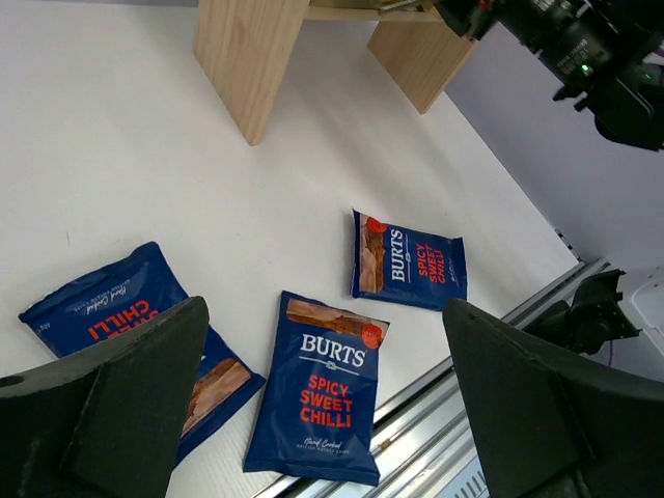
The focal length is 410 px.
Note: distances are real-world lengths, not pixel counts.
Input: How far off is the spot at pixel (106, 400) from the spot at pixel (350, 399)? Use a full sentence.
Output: The direct distance between the spot at pixel (350, 399) and the spot at pixel (106, 400) works out to 15.1 inches.
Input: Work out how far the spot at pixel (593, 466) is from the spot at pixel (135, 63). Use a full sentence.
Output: The spot at pixel (593, 466) and the spot at pixel (135, 63) sit about 26.7 inches from each other.
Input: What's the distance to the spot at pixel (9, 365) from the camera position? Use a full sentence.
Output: The distance from the camera to the spot at pixel (9, 365) comes out to 13.8 inches.
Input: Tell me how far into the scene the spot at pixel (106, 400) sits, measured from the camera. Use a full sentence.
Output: In camera coordinates, the spot at pixel (106, 400) has a depth of 3.2 inches.
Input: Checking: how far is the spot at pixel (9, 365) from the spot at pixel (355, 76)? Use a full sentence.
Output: The real-world distance between the spot at pixel (9, 365) and the spot at pixel (355, 76) is approximately 27.3 inches.
